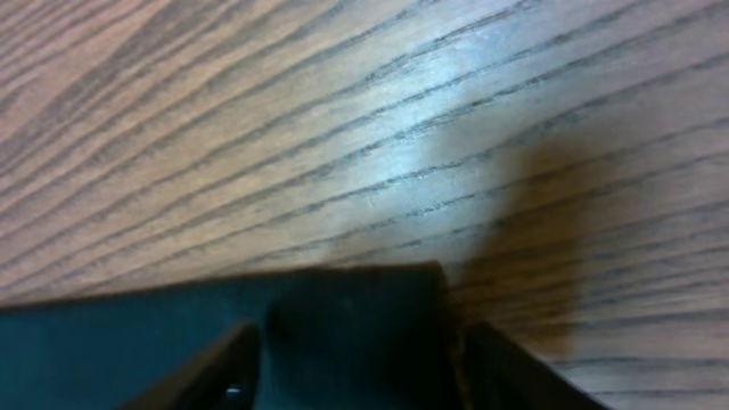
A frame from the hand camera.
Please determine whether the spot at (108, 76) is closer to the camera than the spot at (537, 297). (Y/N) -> N.
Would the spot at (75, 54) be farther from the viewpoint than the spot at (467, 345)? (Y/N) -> Y.
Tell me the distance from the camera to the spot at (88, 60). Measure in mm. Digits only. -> 130
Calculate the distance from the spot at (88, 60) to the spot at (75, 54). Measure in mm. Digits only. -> 6
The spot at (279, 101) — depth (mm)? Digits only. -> 110
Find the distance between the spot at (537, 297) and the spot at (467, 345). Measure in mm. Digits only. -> 22
